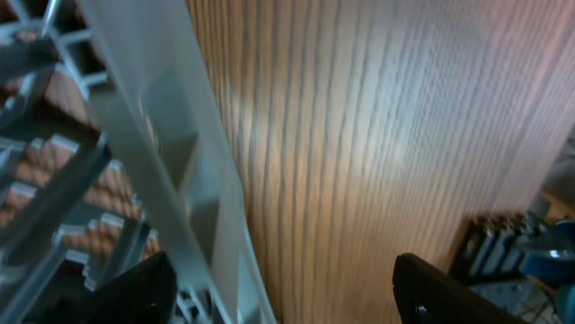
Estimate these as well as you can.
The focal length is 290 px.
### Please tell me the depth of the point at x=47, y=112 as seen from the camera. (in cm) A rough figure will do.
16

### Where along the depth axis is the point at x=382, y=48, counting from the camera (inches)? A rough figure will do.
7

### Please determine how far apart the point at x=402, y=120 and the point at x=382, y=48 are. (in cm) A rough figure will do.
5

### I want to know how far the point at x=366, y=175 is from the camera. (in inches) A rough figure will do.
8

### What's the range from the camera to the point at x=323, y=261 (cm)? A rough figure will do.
25

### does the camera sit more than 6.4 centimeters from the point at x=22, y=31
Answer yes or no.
yes

